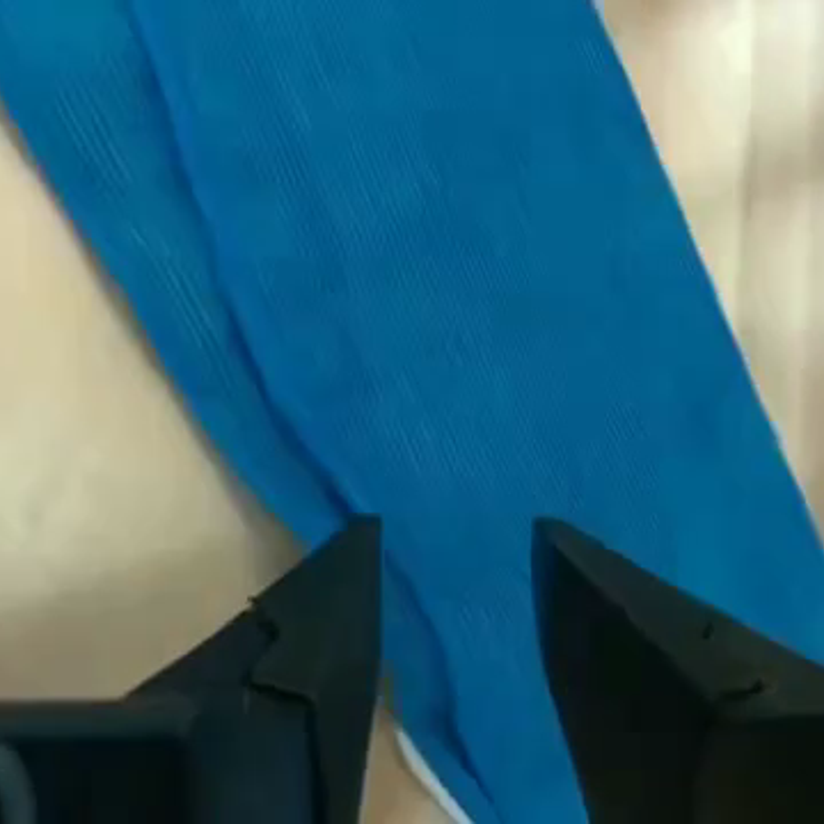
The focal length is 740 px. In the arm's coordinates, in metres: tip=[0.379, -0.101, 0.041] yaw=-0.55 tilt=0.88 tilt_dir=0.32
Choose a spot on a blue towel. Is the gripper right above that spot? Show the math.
Blue towel: at (362, 184)
Spot straight below the gripper: (352, 561)
Error right in the image ≈ -0.004 m
Error up in the image ≈ 0.071 m
Image right, in the arm's axes = (cos(yaw), sin(yaw)) = (cos(-0.55), sin(-0.55)) = (0.853, -0.523)
Image up, in the arm's axes = (-sin(yaw), cos(yaw)) = (0.523, 0.853)
Move = error right × image right + error up × image up = -0.004 × (0.853, -0.523) + 0.071 × (0.523, 0.853) = (0.034, 0.063) m
Target = tip + move = (0.379, -0.101) + (0.034, 0.063) = (0.413, -0.038) m
Distance to move = √(0.034² + 0.063²) = 0.072 m
Lined up (within 0.02 m)? 0.072 ≥ 0.02, so no
